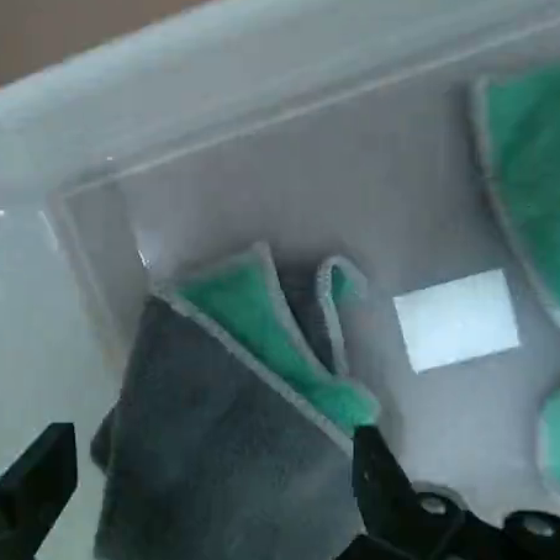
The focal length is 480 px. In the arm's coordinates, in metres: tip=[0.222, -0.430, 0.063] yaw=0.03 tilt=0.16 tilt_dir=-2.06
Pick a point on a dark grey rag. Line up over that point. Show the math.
Dark grey rag: pixel (227, 448)
Spot straight below the gripper: (222, 411)
Gap right in the picture ≈ 0.002 m
Gap up in the picture ≈ -0.012 m
Picture right, in the arm's axes = (cos(yaw), sin(yaw)) = (cos(0.03), sin(0.03)) = (1.000, 0.030)
Picture up, in the arm's axes = (-sin(yaw), cos(yaw)) = (-0.030, 1.000)
Move = gap right × picture right + gap up × picture up = 0.002 × (1.000, 0.030) + (-0.012) × (-0.030, 1.000) = (0.002, -0.012) m
Target = tip + move = (0.222, -0.430) + (0.002, -0.012) = (0.224, -0.442) m
Distance to move = √(0.002² + (-0.012)²) = 0.012 m
Lined up before the move (within 0.02 m)? 0.012 < 0.02, so yes
